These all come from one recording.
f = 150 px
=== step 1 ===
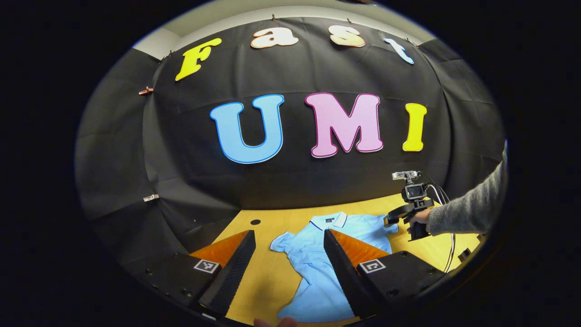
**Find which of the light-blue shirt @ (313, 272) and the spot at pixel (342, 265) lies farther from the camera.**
light-blue shirt @ (313, 272)

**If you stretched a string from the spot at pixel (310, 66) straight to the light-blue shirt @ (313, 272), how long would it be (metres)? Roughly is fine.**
0.89

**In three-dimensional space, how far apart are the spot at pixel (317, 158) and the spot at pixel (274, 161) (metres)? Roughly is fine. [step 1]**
0.19

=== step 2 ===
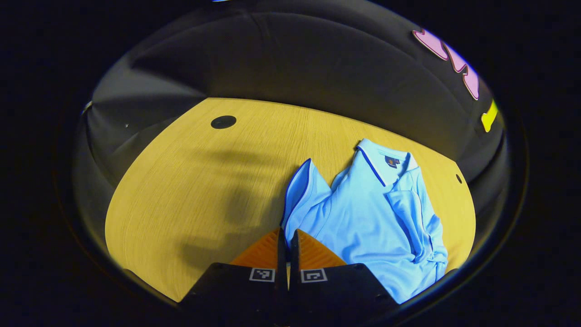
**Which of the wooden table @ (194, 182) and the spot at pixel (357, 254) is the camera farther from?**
wooden table @ (194, 182)

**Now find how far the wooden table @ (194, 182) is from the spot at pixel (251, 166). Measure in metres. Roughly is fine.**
0.08

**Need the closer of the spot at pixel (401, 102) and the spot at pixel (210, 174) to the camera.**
spot at pixel (210, 174)

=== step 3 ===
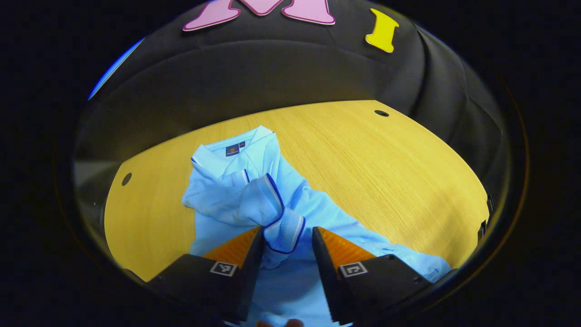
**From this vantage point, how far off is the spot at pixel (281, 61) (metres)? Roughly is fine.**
0.25

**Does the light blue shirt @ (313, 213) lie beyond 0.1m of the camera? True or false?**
True

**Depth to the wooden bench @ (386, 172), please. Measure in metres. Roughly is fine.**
0.20

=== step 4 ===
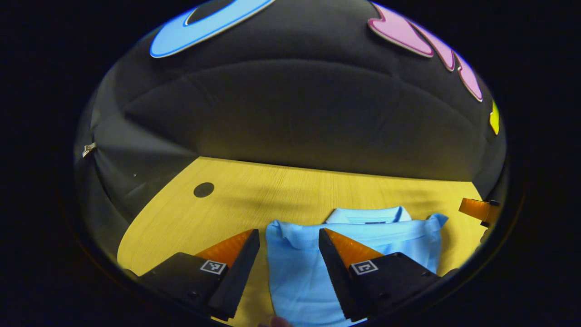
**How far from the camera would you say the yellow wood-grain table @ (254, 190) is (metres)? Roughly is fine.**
0.28

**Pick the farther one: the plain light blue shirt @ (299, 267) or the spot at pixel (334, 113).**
spot at pixel (334, 113)

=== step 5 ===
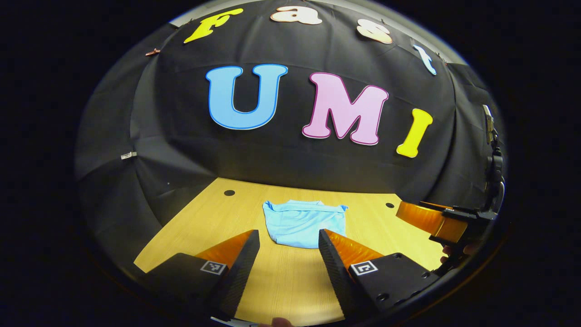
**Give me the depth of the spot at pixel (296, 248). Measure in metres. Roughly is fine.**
0.37

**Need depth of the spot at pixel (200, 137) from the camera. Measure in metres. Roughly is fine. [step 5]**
0.57

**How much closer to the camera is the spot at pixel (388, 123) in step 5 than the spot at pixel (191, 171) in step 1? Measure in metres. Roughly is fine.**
0.11

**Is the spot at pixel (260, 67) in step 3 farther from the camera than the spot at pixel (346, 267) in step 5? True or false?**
True

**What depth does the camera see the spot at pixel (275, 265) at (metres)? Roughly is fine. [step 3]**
0.12

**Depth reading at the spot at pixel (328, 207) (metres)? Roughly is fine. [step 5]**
0.59

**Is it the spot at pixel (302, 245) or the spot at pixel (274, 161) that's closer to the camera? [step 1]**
spot at pixel (302, 245)

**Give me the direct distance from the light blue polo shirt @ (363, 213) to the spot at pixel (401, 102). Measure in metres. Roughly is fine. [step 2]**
0.31

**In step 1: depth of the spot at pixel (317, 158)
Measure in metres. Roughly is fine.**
0.63

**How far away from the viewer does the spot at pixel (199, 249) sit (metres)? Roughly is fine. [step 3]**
0.12

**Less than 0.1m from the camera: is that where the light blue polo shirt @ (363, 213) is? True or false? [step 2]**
False

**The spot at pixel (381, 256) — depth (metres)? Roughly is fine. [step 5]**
0.07

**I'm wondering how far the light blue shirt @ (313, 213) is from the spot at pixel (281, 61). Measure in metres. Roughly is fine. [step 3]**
0.35

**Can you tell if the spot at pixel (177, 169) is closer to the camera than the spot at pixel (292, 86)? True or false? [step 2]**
True

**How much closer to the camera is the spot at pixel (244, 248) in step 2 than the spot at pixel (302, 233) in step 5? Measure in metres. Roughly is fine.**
0.30

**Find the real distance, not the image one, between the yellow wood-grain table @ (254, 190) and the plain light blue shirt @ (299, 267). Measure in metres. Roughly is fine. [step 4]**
0.19

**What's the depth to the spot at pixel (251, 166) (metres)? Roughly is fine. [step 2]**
0.20

